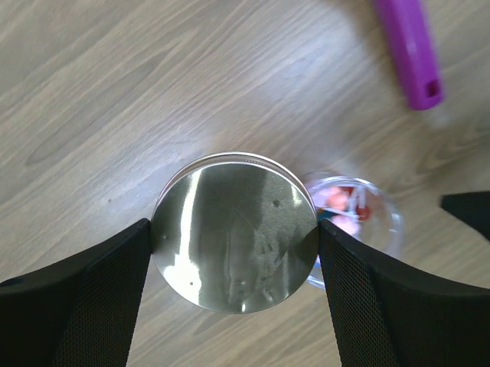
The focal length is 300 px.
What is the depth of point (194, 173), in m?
0.13
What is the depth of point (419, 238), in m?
0.27
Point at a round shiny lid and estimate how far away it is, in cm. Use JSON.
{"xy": [236, 229], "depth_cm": 14.0}
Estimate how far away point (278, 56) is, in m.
0.24
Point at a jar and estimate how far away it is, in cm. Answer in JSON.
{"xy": [360, 217], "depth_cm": 24.7}
